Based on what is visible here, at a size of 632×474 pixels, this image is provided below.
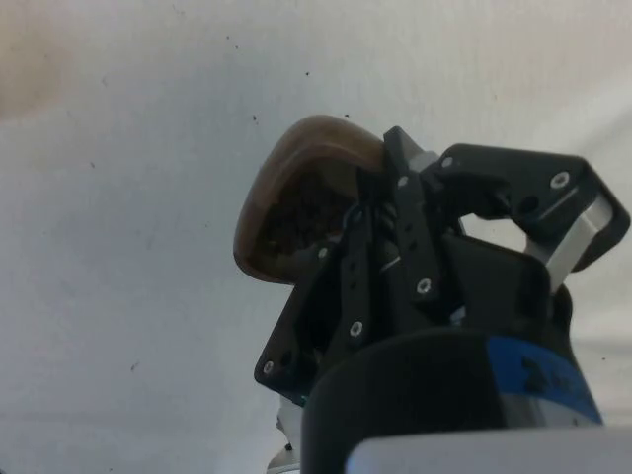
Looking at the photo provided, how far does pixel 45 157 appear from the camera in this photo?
44.7 centimetres

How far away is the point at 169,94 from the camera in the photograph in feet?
1.378

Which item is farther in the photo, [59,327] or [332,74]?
[59,327]

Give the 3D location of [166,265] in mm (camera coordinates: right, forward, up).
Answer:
(-133, 529, -15)

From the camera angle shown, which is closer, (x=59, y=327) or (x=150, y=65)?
(x=150, y=65)

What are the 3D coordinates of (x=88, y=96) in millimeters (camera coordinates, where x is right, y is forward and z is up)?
(-158, 417, 104)

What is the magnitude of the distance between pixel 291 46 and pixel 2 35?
184 millimetres

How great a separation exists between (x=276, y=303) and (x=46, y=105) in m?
0.264

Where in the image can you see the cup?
(296, 202)

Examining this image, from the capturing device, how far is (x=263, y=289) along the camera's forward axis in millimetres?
560

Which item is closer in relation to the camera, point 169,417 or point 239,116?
point 239,116

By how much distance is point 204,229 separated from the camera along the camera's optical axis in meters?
0.505

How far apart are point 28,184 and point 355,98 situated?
0.840ft

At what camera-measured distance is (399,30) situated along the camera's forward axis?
1.316ft

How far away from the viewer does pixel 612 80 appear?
0.439 m

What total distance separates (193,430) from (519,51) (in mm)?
539

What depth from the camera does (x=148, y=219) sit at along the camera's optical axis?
494 millimetres

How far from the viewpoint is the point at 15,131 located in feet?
1.413
